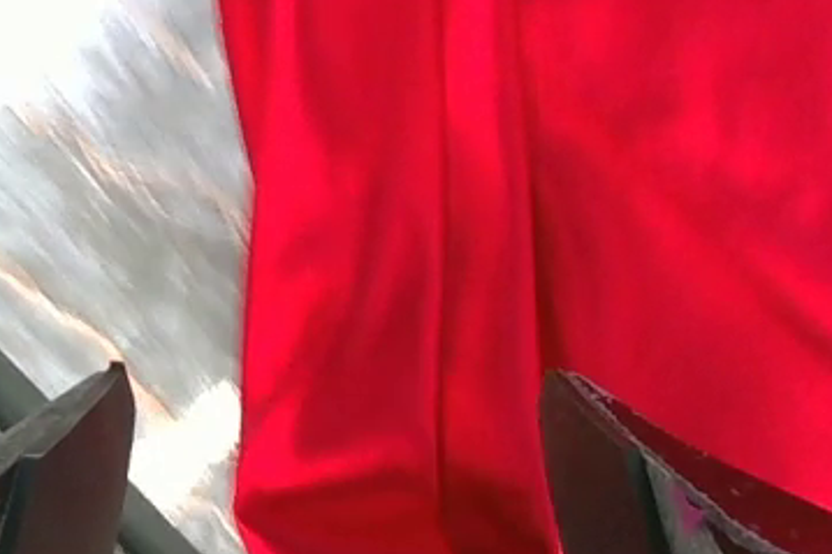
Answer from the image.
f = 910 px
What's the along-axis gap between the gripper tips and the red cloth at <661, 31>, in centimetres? roughly 8.4cm
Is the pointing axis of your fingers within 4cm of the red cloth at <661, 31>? nope
